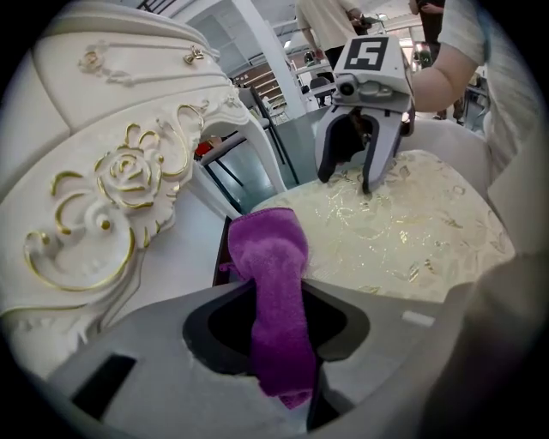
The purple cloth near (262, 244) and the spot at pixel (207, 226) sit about 61.2 centimeters from each other.
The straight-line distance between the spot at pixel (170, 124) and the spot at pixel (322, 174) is 17.2 centimeters.
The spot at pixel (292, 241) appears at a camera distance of 11.7 centimeters.
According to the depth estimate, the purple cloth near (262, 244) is 11.2 centimeters from the camera.
